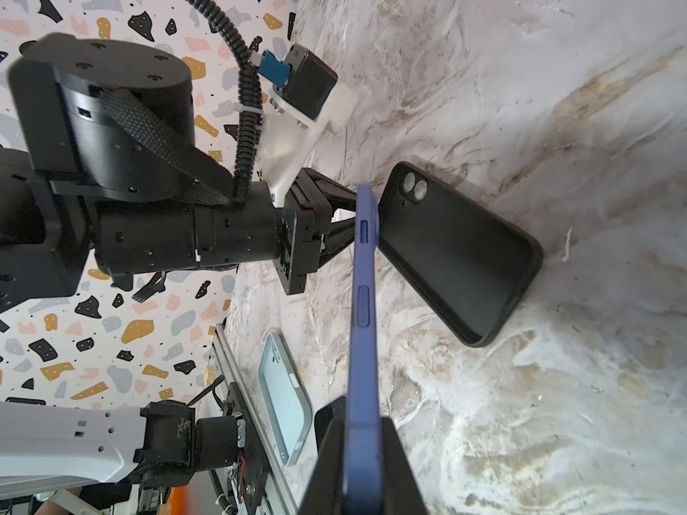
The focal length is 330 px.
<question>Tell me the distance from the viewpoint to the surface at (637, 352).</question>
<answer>It's about 13.7 cm away.</answer>
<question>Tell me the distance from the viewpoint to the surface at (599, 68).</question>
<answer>It's about 16.6 cm away.</answer>
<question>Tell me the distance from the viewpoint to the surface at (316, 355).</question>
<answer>It's about 37.2 cm away.</answer>
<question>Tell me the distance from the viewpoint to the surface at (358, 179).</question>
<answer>It's about 35.6 cm away.</answer>
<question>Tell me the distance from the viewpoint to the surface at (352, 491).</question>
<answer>It's about 6.6 cm away.</answer>
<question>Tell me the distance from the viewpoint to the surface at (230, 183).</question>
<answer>It's about 20.3 cm away.</answer>
